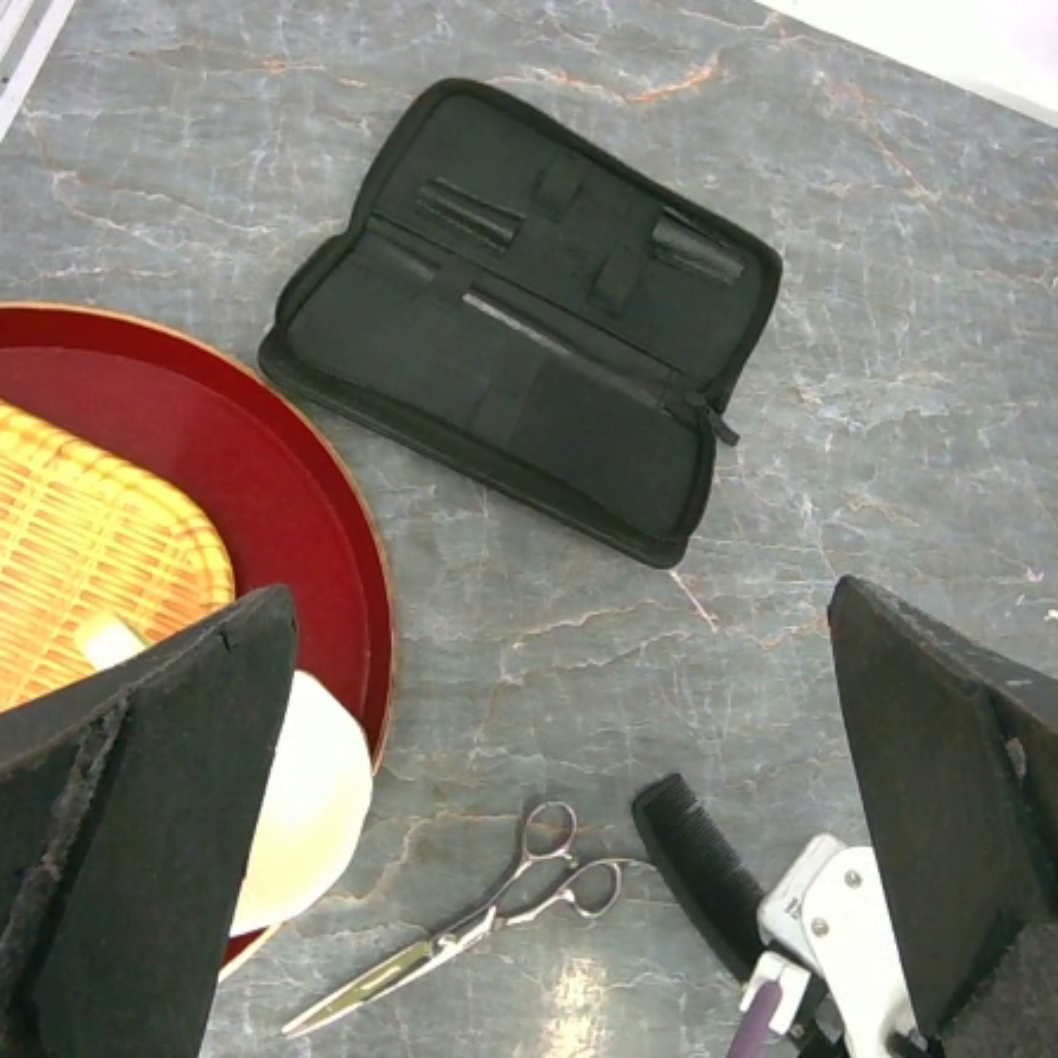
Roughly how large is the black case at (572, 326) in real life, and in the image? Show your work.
Real size: about 21.5 cm
Opposite edges: (351, 222), (727, 399)
Apparent size = sqrt((727 - 351)^2 + (399 - 222)^2) = 416 px
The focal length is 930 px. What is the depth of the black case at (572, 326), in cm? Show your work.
Depth = focal length * real size / apparent size = 930 * 21.5 / 416 = 48.1 cm
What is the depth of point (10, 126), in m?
0.448
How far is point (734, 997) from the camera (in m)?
0.422
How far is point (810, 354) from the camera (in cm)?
53.3
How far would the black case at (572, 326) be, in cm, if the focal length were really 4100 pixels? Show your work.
Depth = focal length * real size / apparent size = 4100 * 21.5 / 416 = 211.9 cm
